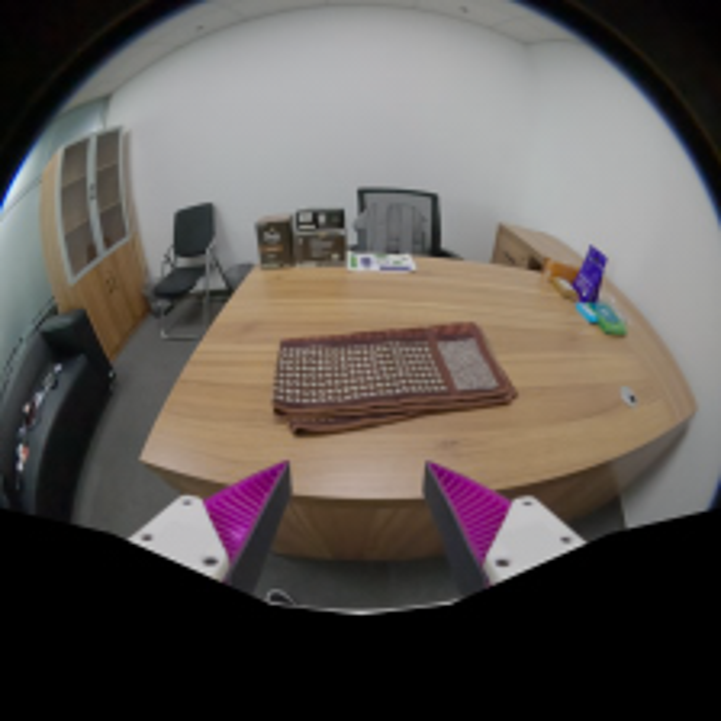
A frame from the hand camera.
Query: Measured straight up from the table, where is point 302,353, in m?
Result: 0.016 m
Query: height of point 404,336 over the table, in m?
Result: 0.018 m
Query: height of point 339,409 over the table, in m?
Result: 0.017 m
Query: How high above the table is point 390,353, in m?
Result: 0.016 m
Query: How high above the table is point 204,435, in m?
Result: 0.000 m
